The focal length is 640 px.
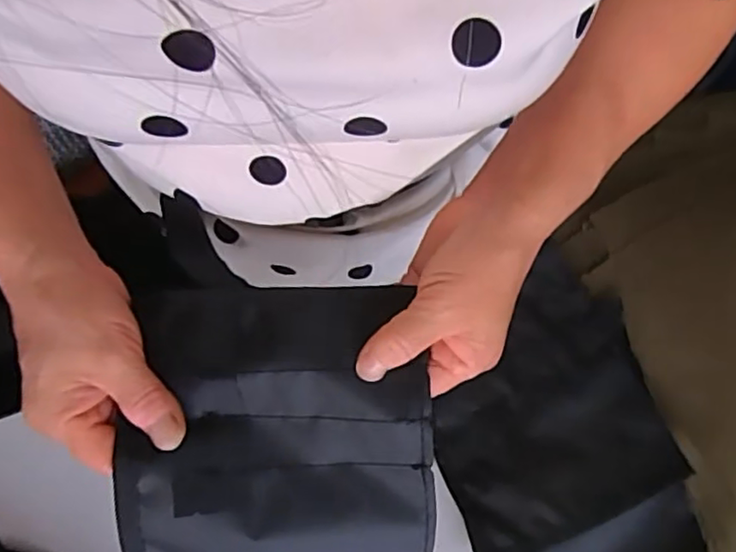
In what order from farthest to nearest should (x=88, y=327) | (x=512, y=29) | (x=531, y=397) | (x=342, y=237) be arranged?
(x=531, y=397) > (x=342, y=237) > (x=88, y=327) > (x=512, y=29)

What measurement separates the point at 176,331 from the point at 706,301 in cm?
35.6

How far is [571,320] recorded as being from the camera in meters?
0.471

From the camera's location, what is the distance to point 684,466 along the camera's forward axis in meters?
0.407

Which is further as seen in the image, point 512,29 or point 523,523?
point 523,523

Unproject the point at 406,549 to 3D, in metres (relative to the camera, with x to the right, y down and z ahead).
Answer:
(0.022, 0.148, 0.335)

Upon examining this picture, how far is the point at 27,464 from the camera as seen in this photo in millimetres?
482

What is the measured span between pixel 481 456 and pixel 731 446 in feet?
0.567

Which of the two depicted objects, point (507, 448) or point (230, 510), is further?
point (507, 448)

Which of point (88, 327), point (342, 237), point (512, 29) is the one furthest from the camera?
point (342, 237)

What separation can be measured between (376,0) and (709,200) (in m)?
0.354

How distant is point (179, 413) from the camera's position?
323mm

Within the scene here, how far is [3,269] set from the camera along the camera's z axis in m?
0.320

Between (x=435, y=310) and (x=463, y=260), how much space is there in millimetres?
27

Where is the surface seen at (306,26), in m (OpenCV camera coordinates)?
(-0.020, -0.085, 0.227)

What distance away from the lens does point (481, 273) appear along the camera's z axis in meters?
0.299

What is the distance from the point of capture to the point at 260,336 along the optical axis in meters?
0.325

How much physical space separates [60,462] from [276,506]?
0.237 metres

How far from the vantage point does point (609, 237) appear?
47.9 cm

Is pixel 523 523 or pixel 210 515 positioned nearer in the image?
pixel 210 515

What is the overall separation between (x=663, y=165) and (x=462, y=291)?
0.285 metres

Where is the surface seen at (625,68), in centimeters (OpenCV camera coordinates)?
(13.0, -10.3, 31.3)

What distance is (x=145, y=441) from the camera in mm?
318
